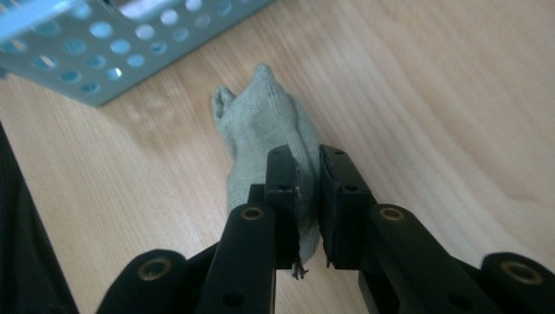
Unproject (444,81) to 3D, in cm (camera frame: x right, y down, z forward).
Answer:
(10.3, -4.6, 17.4)

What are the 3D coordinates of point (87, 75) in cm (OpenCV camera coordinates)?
(-10.2, -4.4, 15.1)

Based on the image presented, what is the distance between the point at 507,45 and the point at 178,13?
0.198m

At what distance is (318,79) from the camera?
0.586 feet

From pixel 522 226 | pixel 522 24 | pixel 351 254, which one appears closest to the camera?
pixel 351 254

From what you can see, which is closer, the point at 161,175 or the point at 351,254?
the point at 351,254

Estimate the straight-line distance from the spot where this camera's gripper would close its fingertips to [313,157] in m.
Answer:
0.009

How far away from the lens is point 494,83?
173 millimetres

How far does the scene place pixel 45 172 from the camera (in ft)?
0.580

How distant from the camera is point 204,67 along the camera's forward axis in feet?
0.602

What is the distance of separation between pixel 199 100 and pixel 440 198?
156 mm

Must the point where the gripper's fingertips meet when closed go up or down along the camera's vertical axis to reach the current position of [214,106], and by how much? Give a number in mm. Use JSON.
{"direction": "up", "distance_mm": 37}

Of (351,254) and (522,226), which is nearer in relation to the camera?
(351,254)

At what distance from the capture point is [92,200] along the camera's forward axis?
0.172 metres

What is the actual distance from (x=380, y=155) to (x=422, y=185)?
0.029m

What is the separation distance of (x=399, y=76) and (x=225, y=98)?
0.108 metres

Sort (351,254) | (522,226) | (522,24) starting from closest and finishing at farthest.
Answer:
(351,254), (522,226), (522,24)

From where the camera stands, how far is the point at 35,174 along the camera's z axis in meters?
0.177

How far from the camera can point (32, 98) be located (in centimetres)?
18.6

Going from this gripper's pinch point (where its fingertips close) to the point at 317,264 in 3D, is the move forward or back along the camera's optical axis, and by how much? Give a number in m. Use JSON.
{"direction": "forward", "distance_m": 0.047}

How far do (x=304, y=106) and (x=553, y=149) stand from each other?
146 millimetres

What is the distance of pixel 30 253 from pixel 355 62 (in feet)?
0.812

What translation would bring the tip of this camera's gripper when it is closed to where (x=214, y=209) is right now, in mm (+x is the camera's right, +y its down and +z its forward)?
(-46, 25, 55)

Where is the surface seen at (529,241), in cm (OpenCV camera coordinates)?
(14.0, 4.7, 15.6)

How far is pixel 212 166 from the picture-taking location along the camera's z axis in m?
0.172

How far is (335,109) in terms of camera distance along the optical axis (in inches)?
6.88
